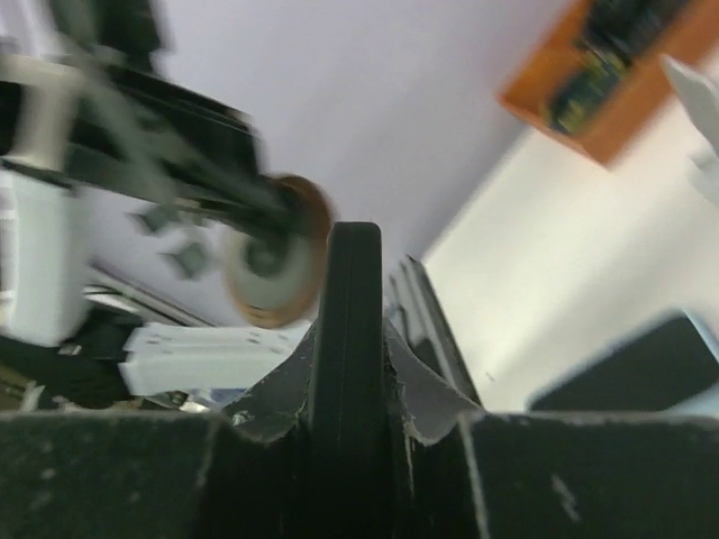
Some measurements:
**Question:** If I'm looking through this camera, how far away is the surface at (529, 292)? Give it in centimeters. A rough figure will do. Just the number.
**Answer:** 50

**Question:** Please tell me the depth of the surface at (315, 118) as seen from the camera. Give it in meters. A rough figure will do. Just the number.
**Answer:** 0.70

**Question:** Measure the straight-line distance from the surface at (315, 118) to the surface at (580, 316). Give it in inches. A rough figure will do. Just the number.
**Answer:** 18

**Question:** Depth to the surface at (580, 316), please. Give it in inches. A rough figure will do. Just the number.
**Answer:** 17

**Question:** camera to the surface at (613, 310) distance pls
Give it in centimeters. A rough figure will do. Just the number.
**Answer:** 40

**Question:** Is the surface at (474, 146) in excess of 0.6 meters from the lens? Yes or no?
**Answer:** Yes

